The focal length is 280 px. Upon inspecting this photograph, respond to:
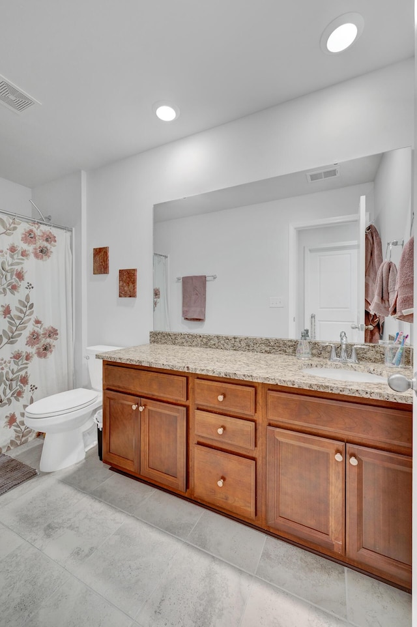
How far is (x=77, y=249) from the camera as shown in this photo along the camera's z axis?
2719 millimetres

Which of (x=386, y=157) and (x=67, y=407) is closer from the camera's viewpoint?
(x=386, y=157)

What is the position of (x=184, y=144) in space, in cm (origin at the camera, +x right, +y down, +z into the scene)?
(-19, -130, 212)

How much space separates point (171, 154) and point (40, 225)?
1.32m

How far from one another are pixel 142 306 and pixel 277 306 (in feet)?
3.80

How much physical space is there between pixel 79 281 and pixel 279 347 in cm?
205

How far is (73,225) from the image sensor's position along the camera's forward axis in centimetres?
272

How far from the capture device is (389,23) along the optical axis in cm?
127

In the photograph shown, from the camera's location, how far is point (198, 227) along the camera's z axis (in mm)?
2072

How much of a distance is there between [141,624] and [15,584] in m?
0.58

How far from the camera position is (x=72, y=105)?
182 centimetres

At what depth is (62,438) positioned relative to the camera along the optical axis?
1.94 meters

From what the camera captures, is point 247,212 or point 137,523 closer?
point 137,523

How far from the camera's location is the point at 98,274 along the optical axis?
2600mm

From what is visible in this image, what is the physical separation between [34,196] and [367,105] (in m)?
3.16

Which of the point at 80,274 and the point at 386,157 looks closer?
the point at 386,157

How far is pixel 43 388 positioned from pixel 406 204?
3.01m

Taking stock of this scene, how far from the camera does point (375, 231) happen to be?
5.06 ft

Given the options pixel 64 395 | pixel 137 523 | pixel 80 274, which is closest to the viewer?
pixel 137 523

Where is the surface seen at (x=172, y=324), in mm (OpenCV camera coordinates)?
(-281, 90, 2180)

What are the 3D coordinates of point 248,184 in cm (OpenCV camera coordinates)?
(27, -88, 188)

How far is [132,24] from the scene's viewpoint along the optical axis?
4.25ft

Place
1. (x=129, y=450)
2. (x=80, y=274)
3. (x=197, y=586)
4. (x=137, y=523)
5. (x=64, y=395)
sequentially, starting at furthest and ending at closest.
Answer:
(x=80, y=274), (x=64, y=395), (x=129, y=450), (x=137, y=523), (x=197, y=586)
